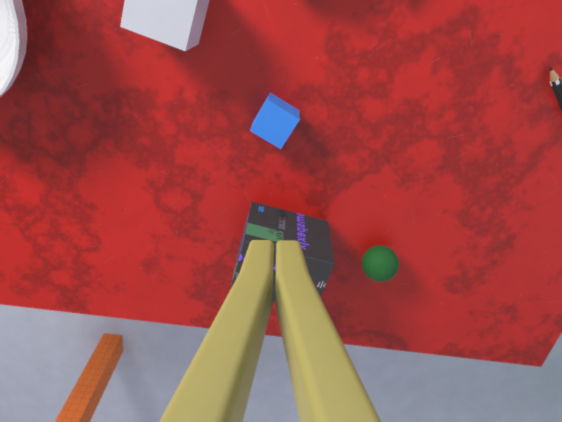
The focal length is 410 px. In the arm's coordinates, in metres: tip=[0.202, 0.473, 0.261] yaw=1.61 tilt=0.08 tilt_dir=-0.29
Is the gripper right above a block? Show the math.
Block: pixel (275, 120)
Going straight down, the gripper lands at: (286, 88)
Error right in the picture ≈ -0.009 m
Error up in the picture ≈ -0.024 m
Picture right, in the arm's axes = (cos(yaw), sin(yaw)) = (cos(1.61), sin(1.61)) = (-0.039, 0.999)
Picture up, in the arm's axes = (-sin(yaw), cos(yaw)) = (-0.999, -0.039)
Move = error right × picture right + error up × picture up = -0.009 × (-0.039, 0.999) + (-0.024) × (-0.999, -0.039) = (0.024, -0.008) m
Target = tip + move = (0.202, 0.473) + (0.024, -0.008) = (0.226, 0.465) m
Length of the move = √(0.024² + (-0.008)²) = 0.025 m
Lined up (within 0.02 m)? 0.025 ≥ 0.02, so no
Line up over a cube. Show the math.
Cube: pixel (166, 20)
Going straight down, the gripper lands at: (286, 88)
Error right in the picture ≈ -0.100 m
Error up in the picture ≈ 0.063 m
Picture right, in the arm's axes = (cos(yaw), sin(yaw)) = (cos(1.61), sin(1.61)) = (-0.039, 0.999)
Picture up, in the arm's axes = (-sin(yaw), cos(yaw)) = (-0.999, -0.039)
Move = error right × picture right + error up × picture up = -0.100 × (-0.039, 0.999) + 0.063 × (-0.999, -0.039) = (-0.059, -0.102) m
Target = tip + move = (0.202, 0.473) + (-0.059, -0.102) = (0.143, 0.371) m
Length of the move = √((-0.059)² + (-0.102)²) = 0.118 m
Lined up to begin with (within 0.02 m)? 0.118 ≥ 0.02, so no
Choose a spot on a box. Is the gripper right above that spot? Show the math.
Box: pixel (290, 229)
Going straight down, the gripper lands at: (286, 88)
Error right in the picture ≈ 0.010 m
Error up in the picture ≈ -0.138 m
Picture right, in the arm's axes = (cos(yaw), sin(yaw)) = (cos(1.61), sin(1.61)) = (-0.039, 0.999)
Picture up, in the arm's axes = (-sin(yaw), cos(yaw)) = (-0.999, -0.039)
Move = error right × picture right + error up × picture up = 0.010 × (-0.039, 0.999) + (-0.138) × (-0.999, -0.039) = (0.137, 0.015) m
Target = tip + move = (0.202, 0.473) + (0.137, 0.015) = (0.339, 0.488) m
Length of the move = √(0.137² + 0.015²) = 0.138 m
Lined up (within 0.02 m)? 0.138 ≥ 0.02, so no
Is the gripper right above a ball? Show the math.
Ball: pixel (380, 263)
Going straight down, the gripper lands at: (286, 88)
Error right in the picture ≈ 0.113 m
Error up in the picture ≈ -0.182 m
Picture right, in the arm's axes = (cos(yaw), sin(yaw)) = (cos(1.61), sin(1.61)) = (-0.039, 0.999)
Picture up, in the arm's axes = (-sin(yaw), cos(yaw)) = (-0.999, -0.039)
Move = error right × picture right + error up × picture up = 0.113 × (-0.039, 0.999) + (-0.182) × (-0.999, -0.039) = (0.177, 0.120) m
Target = tip + move = (0.202, 0.473) + (0.177, 0.120) = (0.379, 0.593) m
Length of the move = √(0.177² + 0.120²) = 0.214 m
Lined up (within 0.02 m)? 0.214 ≥ 0.02, so no
